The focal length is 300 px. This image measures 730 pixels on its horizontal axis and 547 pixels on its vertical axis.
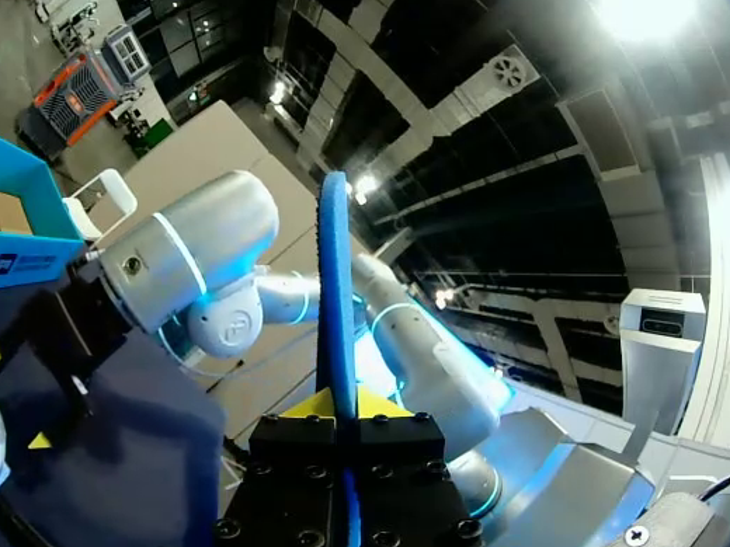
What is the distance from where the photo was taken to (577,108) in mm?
3227

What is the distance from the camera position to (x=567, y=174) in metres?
4.083

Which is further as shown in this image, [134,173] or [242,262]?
[134,173]

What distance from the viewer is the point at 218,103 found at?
6.869 feet

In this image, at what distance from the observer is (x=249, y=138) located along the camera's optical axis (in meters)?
2.193

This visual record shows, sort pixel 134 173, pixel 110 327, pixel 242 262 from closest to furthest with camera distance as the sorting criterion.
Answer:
pixel 110 327
pixel 242 262
pixel 134 173

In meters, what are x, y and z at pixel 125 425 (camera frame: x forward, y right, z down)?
(0.396, -0.482, 0.315)

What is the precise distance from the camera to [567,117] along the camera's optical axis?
345.5 cm

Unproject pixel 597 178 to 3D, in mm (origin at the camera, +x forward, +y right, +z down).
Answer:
(3688, 3955, -1579)

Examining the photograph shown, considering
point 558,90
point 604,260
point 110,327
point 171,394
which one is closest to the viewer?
point 110,327

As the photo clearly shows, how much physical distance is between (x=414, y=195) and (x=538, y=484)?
7.097 m

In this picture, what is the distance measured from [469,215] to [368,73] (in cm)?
381.0

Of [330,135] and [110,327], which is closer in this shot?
[110,327]

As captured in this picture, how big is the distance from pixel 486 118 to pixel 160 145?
5.065 m

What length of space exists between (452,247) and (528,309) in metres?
2.470

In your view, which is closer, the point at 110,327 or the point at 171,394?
the point at 110,327

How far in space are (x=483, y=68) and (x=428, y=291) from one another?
20.581 ft

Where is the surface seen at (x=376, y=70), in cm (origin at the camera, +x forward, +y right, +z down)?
(509.8, 30.0, -418.4)

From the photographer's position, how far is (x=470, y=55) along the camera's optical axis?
380.1 centimetres

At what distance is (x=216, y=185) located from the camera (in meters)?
0.265

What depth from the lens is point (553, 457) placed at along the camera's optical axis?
0.318 metres

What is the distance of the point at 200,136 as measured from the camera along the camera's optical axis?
6.720 ft

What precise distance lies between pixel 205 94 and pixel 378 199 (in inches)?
238.71
